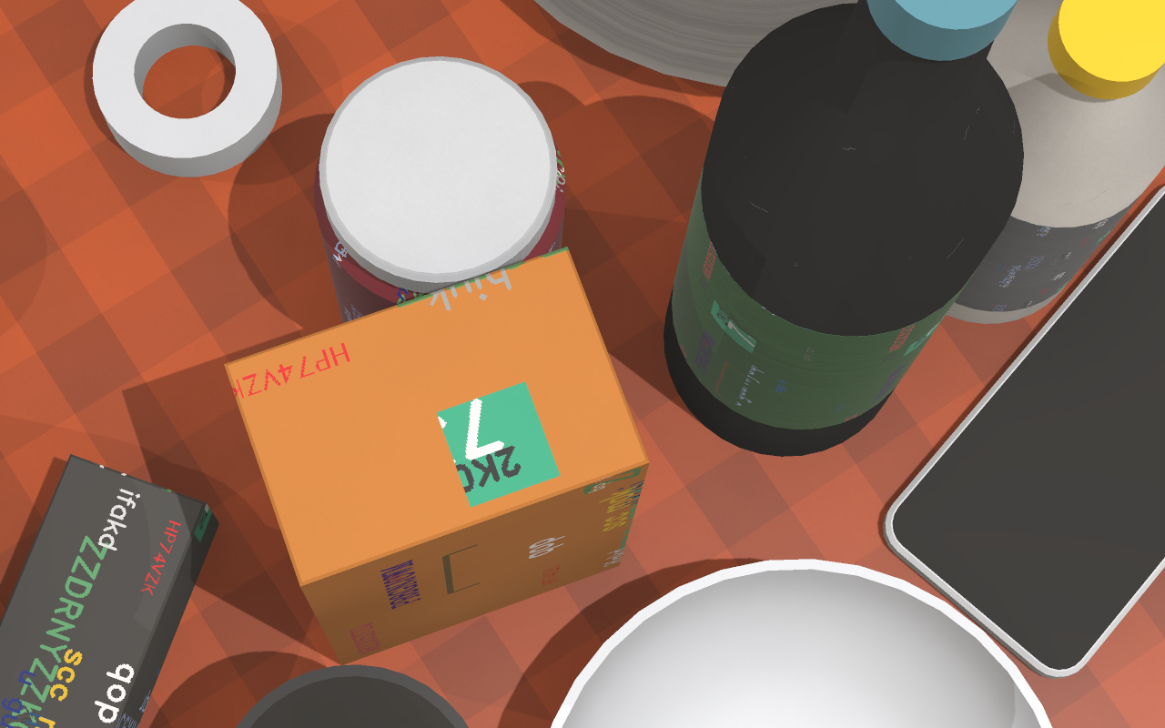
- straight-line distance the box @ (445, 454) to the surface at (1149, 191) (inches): 11.8
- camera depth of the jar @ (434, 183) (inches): 25.4
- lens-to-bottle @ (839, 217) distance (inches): 22.1
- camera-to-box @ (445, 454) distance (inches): 23.5
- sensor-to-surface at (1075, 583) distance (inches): 29.5
